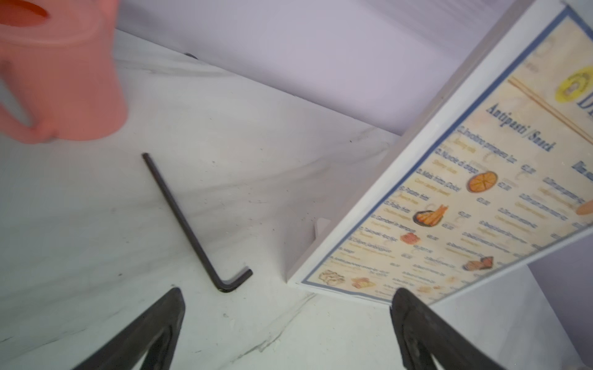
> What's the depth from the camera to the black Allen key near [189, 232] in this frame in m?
0.25 metres.
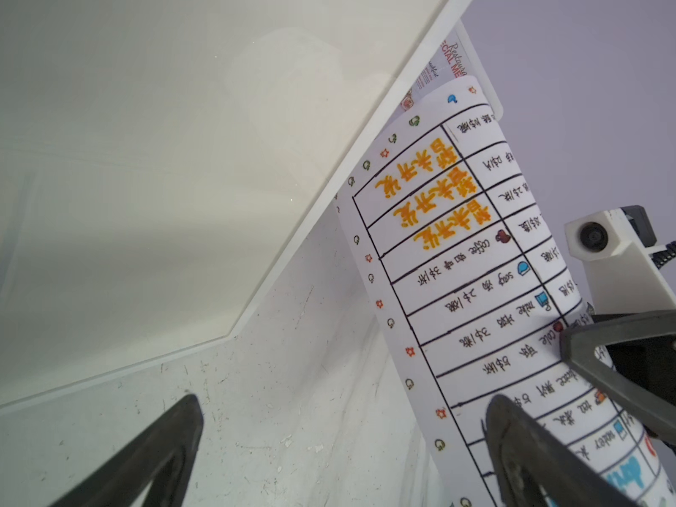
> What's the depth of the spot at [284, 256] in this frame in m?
0.19 metres.
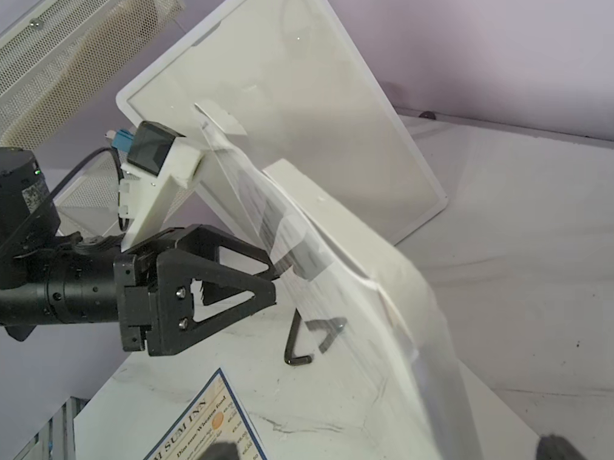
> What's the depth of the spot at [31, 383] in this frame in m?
0.78 metres.
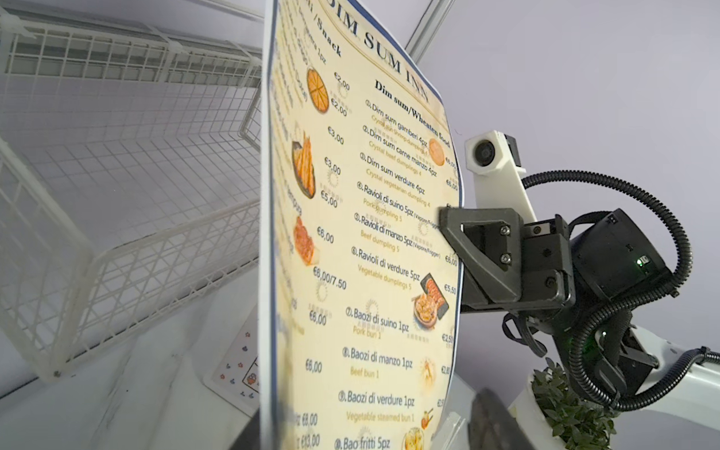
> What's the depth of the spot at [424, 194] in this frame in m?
0.25 metres.
